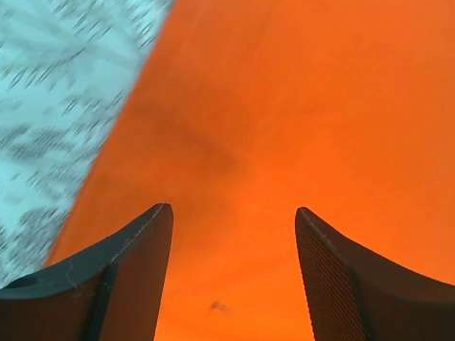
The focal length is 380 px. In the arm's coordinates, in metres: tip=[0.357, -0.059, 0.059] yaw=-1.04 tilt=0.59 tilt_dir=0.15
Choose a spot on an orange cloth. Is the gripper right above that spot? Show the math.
Orange cloth: pixel (357, 79)
Where the gripper would land: (210, 177)
Gap right in the image ≈ 0.074 m
Gap up in the image ≈ 0.048 m
Image right, in the arm's axes = (cos(yaw), sin(yaw)) = (cos(-1.04), sin(-1.04)) = (0.506, -0.862)
Image up, in the arm's axes = (-sin(yaw), cos(yaw)) = (0.862, 0.506)
Move = gap right * image right + gap up * image up = 0.074 * (0.506, -0.862) + 0.048 * (0.862, 0.506) = (0.079, -0.039) m
Goal = tip + move = (0.357, -0.059) + (0.079, -0.039) = (0.436, -0.098) m
Length of the move = sqrt(0.079^2 + (-0.039)^2) = 0.088 m
Lined up (within 0.02 m)? 0.088 >= 0.02, so no
